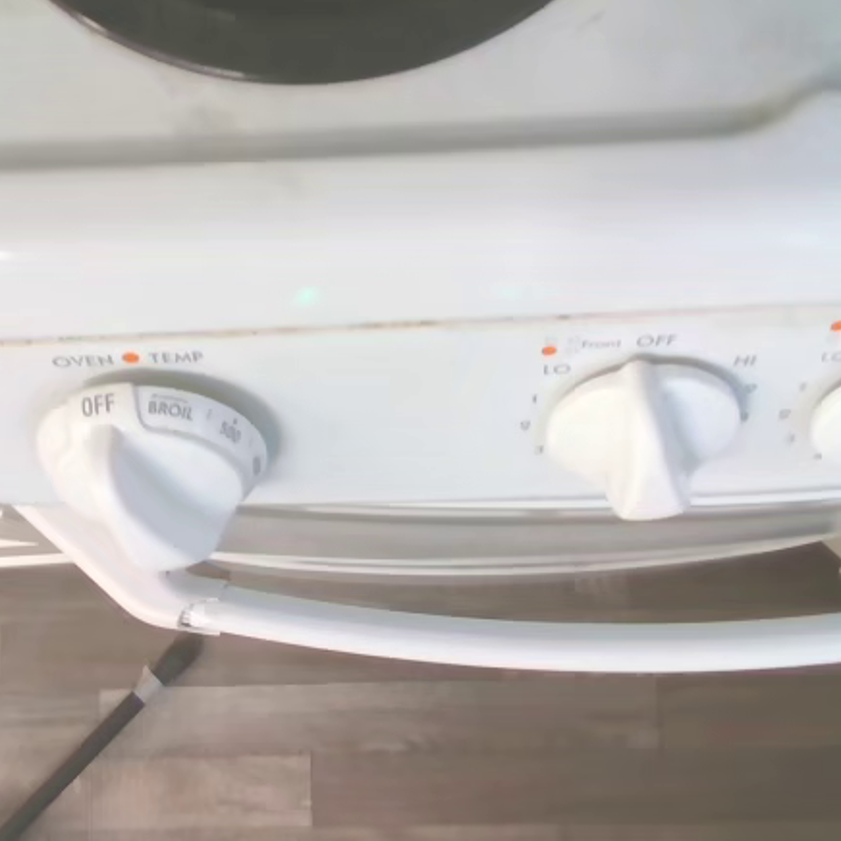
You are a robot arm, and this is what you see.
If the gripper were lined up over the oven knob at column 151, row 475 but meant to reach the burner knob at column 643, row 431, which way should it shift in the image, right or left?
right
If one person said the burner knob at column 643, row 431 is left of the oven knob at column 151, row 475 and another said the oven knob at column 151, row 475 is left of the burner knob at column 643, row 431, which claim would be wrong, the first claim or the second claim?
the first claim
